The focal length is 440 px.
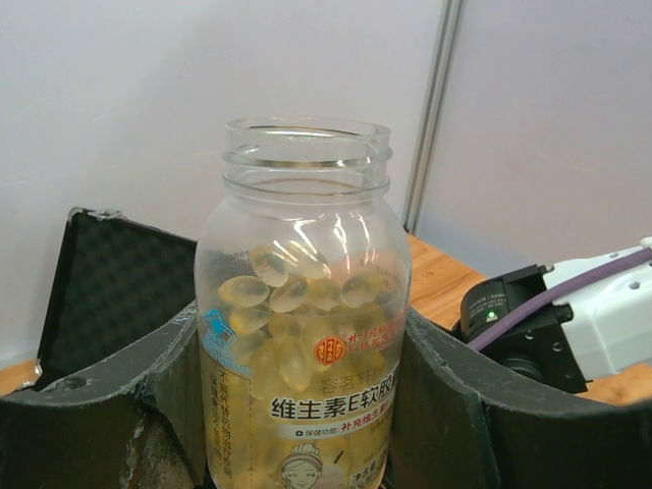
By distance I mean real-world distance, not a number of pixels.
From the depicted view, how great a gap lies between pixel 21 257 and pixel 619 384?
838mm

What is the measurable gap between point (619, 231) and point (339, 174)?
31.79 inches

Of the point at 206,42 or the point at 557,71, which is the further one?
the point at 557,71

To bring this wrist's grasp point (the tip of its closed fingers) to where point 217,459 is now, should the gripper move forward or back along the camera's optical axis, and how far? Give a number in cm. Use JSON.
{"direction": "back", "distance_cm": 4.4}

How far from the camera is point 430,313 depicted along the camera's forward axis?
2.462ft

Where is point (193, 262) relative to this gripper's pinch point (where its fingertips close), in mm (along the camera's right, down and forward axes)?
(-134, 0, 316)

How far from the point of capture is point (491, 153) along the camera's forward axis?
85.8 centimetres

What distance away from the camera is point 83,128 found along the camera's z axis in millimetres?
532

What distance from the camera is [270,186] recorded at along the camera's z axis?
0.263 feet

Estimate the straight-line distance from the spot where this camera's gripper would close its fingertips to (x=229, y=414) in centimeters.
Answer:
5.9

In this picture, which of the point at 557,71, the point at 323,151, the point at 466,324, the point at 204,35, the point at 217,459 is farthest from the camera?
the point at 557,71

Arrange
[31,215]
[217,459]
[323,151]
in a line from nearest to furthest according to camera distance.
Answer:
[323,151], [217,459], [31,215]

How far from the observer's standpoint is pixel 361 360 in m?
0.089

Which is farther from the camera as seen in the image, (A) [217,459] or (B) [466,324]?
(B) [466,324]

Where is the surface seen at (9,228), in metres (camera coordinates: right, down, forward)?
(-0.391, -0.020, 0.523)

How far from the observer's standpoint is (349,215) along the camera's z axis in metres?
0.084

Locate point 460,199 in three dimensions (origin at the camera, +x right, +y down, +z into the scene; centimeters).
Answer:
(28.1, -9.5, 93.5)

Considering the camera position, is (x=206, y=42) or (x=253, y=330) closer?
(x=253, y=330)

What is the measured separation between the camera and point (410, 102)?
89.2cm

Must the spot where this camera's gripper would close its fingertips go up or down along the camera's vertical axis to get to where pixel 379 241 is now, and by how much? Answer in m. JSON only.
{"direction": "up", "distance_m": 0.019}

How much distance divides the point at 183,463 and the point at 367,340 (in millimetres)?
47

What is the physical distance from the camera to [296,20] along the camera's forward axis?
659 mm

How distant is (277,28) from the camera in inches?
25.38

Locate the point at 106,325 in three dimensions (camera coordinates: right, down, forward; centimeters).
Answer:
(-25.4, 9.4, 49.5)

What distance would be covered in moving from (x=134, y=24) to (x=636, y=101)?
0.704 m

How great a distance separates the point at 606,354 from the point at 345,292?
0.246 metres
